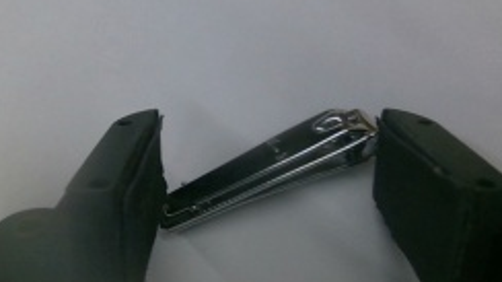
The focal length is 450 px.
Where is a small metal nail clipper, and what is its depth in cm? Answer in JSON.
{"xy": [262, 173], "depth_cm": 10.7}
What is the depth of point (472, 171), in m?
0.068
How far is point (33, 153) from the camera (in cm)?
12.5
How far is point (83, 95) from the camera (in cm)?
13.2
